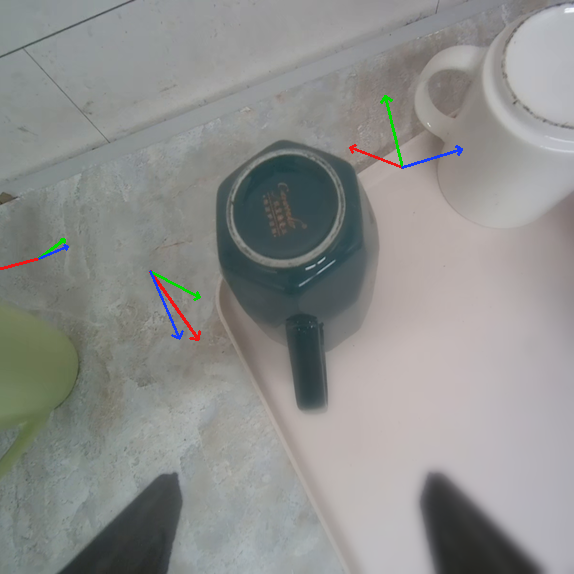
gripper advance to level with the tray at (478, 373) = 10.1 centimetres
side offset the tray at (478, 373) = Right: 11.2 centimetres
